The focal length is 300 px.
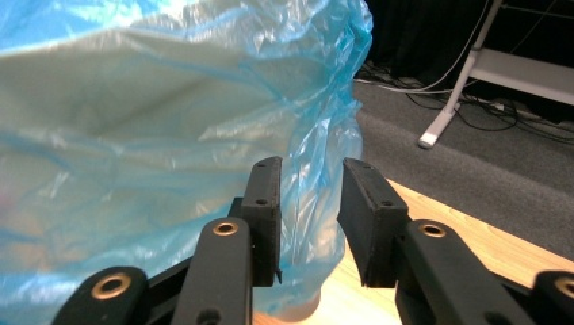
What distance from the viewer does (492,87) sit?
1.723 meters

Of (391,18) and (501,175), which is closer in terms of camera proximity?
(501,175)

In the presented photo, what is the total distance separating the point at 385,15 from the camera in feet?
5.904

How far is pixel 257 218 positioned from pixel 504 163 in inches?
65.29

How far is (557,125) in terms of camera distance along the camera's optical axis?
1579 millimetres

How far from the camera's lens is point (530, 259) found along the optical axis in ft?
1.124

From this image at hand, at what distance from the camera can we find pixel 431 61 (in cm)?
180.0

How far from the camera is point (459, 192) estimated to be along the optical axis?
123.7 centimetres

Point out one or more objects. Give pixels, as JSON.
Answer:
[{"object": "bag", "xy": [168, 136]}]

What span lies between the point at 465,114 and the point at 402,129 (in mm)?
419

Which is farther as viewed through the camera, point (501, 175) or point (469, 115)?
point (469, 115)

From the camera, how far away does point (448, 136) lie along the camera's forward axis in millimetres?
1520

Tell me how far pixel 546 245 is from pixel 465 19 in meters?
1.179

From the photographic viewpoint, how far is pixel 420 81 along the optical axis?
6.182 ft

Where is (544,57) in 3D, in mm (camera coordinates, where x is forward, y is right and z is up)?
(1423, 1258, 511)

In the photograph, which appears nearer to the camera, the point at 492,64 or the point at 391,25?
the point at 492,64

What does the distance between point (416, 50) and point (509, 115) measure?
25.43 inches

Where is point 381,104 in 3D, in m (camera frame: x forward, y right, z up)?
(1.737, 0.559, 0.340)
